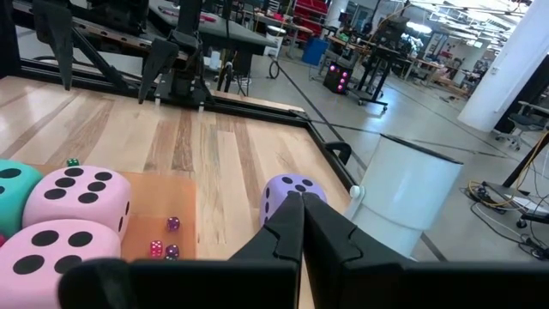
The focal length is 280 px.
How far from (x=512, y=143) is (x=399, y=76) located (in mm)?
2450

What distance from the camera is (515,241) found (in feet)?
7.415

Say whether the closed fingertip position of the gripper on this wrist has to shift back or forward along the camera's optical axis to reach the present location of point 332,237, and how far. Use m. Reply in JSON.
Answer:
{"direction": "back", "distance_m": 0.041}

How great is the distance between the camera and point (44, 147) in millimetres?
446

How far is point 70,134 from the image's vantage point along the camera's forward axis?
0.495m

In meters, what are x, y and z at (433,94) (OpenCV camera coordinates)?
(3.128, -1.190, 5.462)

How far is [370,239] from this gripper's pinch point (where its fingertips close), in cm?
4.3

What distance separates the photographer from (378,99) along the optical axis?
16.250 feet

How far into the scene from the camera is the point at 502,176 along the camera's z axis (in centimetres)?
355.9

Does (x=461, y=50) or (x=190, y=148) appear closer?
(x=190, y=148)

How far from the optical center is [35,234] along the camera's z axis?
23.2 centimetres

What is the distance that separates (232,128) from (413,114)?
200.08 inches

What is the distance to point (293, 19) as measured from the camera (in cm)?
521.7

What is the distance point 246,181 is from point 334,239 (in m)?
0.463

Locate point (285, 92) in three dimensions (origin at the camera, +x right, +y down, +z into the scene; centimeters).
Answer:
(14.8, -92.0, 408.3)

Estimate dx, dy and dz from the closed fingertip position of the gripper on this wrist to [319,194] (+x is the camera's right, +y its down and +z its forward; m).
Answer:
(0.054, 0.039, 0.297)

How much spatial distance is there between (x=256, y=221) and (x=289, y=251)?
15.32 inches

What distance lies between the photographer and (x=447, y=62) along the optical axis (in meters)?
5.212

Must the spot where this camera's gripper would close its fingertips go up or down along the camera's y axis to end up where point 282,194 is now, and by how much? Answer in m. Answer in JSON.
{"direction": "down", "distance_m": 0.035}

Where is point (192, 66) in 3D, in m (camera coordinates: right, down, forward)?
(-0.206, -0.221, 0.692)

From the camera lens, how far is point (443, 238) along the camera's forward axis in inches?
80.15

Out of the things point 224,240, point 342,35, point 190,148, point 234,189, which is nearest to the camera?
point 224,240

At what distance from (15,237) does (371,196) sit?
364 millimetres

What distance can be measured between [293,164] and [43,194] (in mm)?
451

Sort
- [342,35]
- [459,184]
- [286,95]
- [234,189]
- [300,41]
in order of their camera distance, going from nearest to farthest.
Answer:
[234,189] < [459,184] < [286,95] < [342,35] < [300,41]

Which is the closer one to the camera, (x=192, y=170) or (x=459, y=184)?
(x=192, y=170)

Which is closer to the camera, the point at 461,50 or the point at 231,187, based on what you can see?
the point at 231,187
